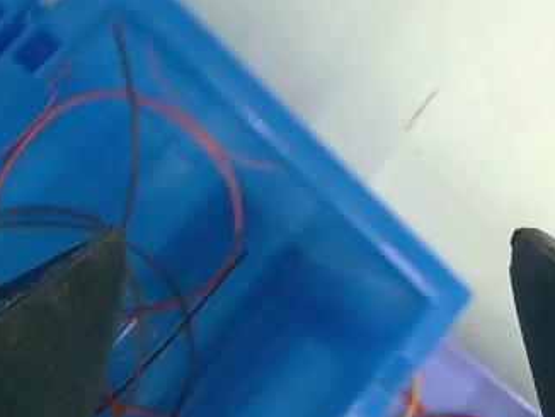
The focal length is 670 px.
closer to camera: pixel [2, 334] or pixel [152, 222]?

Pixel [2, 334]

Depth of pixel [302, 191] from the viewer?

Approximately 0.213 m

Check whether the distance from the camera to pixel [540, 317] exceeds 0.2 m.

No

